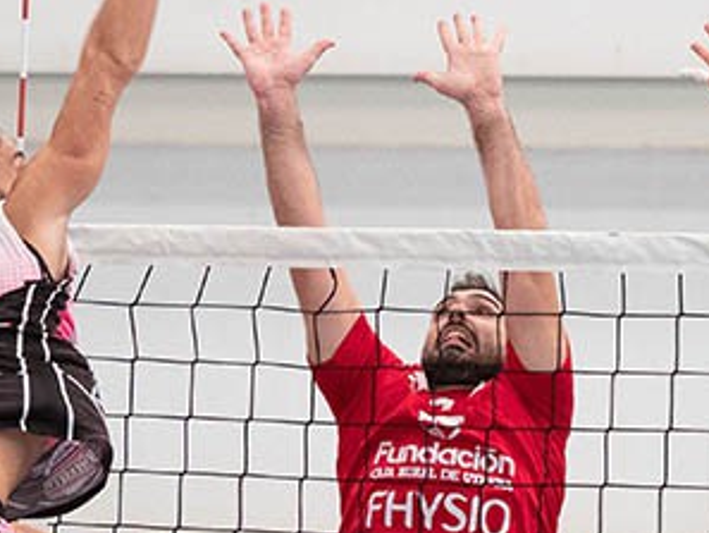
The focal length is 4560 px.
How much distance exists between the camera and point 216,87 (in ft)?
60.6

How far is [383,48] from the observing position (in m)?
18.6

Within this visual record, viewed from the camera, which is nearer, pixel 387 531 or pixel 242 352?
pixel 387 531

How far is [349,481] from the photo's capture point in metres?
10.3

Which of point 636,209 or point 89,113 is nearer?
point 89,113

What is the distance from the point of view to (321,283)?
10647 mm

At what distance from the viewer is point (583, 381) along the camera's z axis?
60.3 ft

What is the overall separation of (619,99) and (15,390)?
990cm

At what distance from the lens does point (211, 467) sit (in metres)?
18.8

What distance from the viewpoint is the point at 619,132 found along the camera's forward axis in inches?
714

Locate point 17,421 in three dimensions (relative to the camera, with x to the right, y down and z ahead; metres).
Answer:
(-0.62, 0.28, 8.40)

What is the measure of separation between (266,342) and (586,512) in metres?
1.47

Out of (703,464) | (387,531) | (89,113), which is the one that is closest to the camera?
(89,113)

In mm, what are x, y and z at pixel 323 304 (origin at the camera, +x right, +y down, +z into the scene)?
(-72, 88, 10577)

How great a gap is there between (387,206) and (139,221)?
1.01m

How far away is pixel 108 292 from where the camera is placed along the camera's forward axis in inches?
734

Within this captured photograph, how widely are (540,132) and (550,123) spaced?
0.06 metres

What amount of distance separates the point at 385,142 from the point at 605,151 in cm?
88

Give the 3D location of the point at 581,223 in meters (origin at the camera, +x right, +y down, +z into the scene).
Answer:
(0.91, -0.17, 18.37)

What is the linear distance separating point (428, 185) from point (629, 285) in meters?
0.93

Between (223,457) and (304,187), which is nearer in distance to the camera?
(304,187)

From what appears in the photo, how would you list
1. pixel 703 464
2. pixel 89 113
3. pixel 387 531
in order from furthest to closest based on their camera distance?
pixel 703 464, pixel 387 531, pixel 89 113

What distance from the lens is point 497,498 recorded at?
10.1 meters
